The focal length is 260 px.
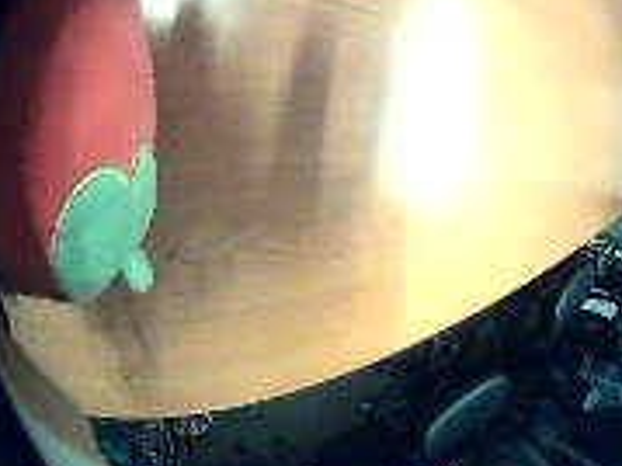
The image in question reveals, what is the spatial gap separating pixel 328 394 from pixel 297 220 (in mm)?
1407

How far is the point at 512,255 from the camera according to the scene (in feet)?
0.731

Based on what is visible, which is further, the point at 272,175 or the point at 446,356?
the point at 446,356

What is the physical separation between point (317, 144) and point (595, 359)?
1670mm

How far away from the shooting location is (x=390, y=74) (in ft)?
0.440

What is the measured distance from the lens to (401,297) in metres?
0.196

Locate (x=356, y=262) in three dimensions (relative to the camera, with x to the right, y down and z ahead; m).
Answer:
(0.029, 0.020, 0.174)

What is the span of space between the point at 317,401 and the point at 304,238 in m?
1.416

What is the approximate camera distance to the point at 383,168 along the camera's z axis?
155mm

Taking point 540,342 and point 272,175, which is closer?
point 272,175

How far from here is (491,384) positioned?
0.805 metres

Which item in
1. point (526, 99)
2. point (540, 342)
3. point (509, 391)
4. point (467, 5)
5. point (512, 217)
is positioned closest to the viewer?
point (467, 5)

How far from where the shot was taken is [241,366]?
181 millimetres

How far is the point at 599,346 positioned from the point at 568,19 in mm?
1709

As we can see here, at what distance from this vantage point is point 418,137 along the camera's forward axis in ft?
0.499

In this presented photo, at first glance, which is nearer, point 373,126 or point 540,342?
point 373,126

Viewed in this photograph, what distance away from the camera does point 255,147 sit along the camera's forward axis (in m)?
0.136

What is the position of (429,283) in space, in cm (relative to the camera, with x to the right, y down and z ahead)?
(9.4, 4.4, 19.9)

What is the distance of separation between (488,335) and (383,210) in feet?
6.297

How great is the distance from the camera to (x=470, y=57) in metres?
0.136

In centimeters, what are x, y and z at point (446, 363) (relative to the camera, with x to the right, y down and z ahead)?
(79.0, 88.9, 145.5)

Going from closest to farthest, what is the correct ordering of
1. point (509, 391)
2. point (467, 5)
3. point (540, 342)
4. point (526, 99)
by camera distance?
point (467, 5) < point (526, 99) < point (509, 391) < point (540, 342)

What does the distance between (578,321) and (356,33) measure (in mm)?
1977
